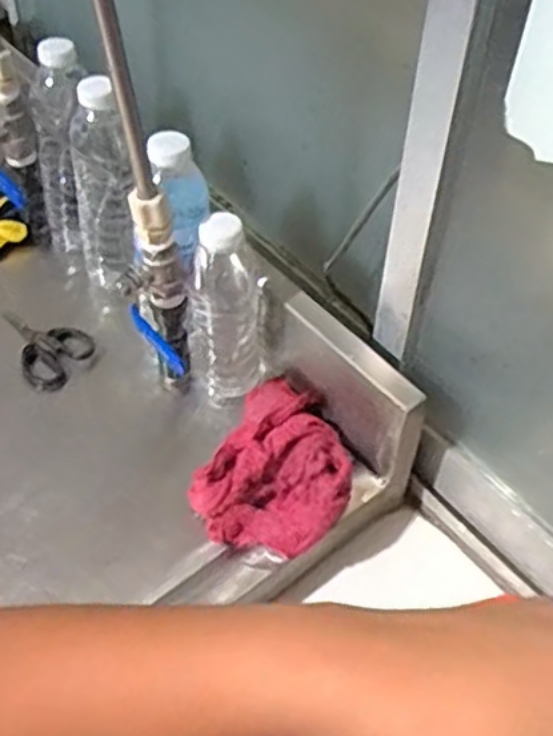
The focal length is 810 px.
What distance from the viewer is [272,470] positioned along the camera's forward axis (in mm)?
614

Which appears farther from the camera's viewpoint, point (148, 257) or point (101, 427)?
point (101, 427)

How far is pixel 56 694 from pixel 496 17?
0.371m

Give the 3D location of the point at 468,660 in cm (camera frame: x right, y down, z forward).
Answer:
(5.7, 8.8, 25.5)

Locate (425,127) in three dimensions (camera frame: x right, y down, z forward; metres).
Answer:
(0.085, -0.139, 0.461)

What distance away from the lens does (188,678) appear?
0.275m

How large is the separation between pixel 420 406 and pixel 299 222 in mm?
233

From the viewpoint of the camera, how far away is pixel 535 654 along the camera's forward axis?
0.257 m

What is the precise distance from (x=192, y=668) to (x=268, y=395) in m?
0.384

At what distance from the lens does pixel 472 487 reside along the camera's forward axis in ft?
2.049

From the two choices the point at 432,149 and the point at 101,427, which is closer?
the point at 432,149

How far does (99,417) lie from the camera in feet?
2.339

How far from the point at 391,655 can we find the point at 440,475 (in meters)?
0.394

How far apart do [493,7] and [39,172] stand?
0.483m

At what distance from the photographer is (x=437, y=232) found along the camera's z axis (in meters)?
0.519

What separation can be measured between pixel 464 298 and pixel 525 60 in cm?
17.3

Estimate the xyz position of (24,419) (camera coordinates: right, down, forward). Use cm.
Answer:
(-21.3, 4.3, 67.5)

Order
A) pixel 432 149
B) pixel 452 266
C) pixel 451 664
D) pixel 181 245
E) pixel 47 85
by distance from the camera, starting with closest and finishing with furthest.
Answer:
pixel 451 664 < pixel 432 149 < pixel 452 266 < pixel 181 245 < pixel 47 85

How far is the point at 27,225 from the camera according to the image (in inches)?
31.22

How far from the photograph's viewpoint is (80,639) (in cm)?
29.3

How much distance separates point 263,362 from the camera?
690mm

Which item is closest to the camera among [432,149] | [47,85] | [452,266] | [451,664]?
[451,664]
